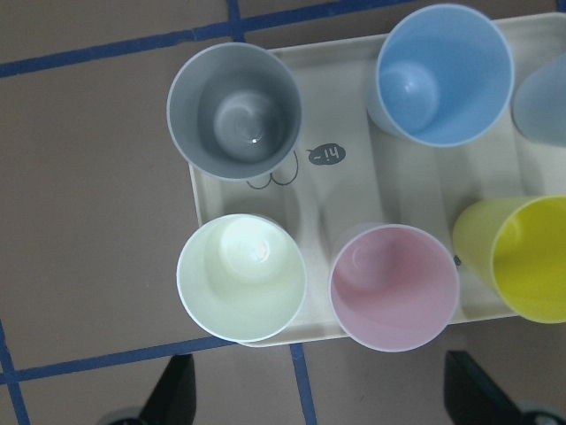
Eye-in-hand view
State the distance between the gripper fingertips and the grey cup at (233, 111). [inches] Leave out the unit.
7.9
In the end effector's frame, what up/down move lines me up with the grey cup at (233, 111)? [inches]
up: 4.6
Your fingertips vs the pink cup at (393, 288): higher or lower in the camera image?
Lower.
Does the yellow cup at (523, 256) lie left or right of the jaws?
right
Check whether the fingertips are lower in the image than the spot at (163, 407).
No.
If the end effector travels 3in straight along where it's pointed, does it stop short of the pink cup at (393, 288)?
Yes.
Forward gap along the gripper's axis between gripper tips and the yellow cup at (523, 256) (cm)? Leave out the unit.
12.9
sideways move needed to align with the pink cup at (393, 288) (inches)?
right: 2.4
